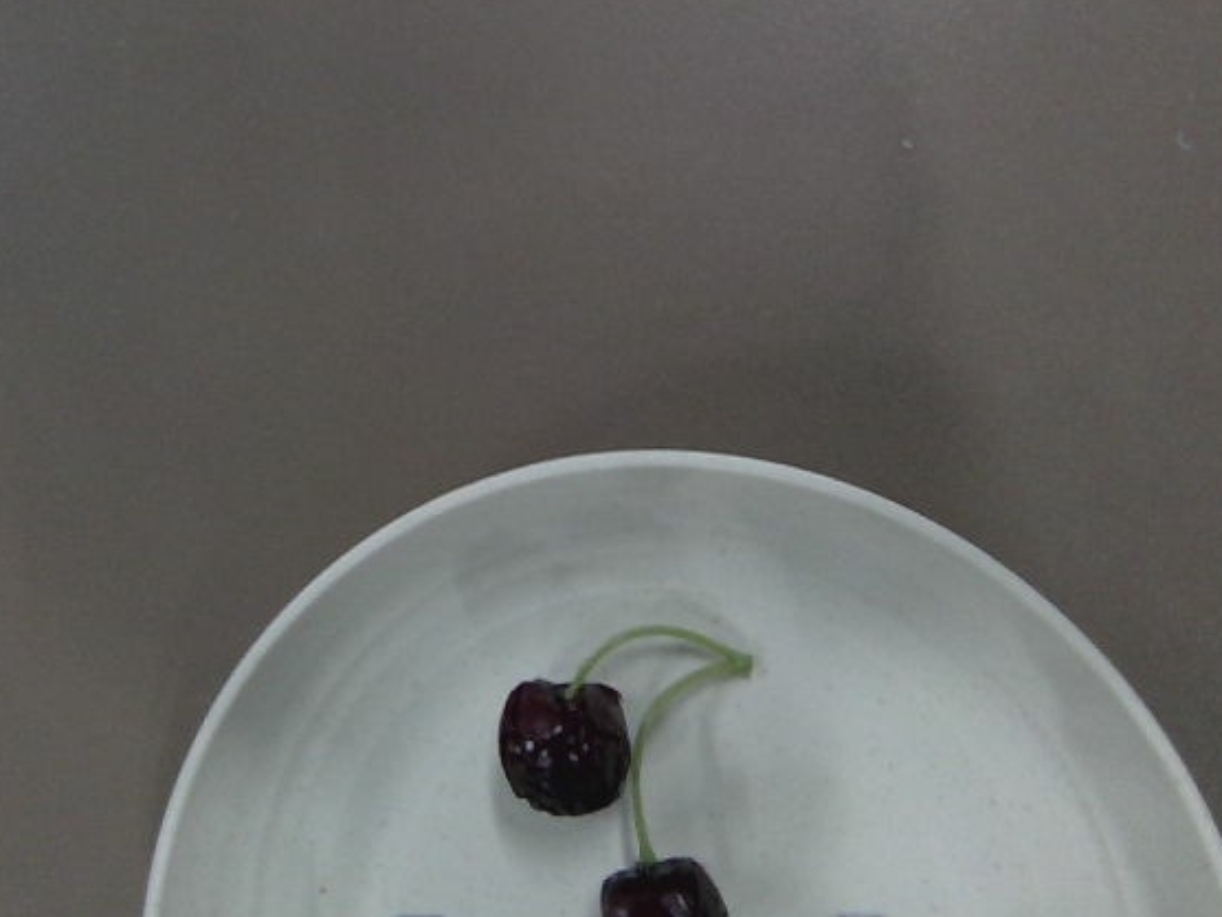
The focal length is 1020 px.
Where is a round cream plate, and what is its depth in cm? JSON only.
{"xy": [394, 652], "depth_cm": 20.7}
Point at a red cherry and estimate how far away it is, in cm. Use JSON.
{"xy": [568, 742], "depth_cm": 19.8}
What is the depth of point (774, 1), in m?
0.22
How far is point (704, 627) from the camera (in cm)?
20.5
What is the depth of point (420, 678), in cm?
21.0
